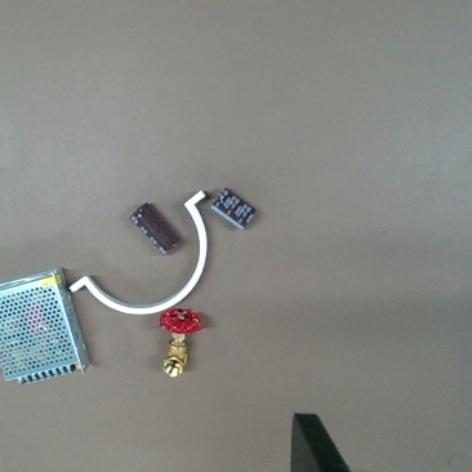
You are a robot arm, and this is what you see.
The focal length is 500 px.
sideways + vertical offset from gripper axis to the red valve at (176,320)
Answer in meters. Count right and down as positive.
0.010, 0.056
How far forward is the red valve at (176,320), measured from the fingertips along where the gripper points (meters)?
0.421
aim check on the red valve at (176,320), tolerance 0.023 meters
No
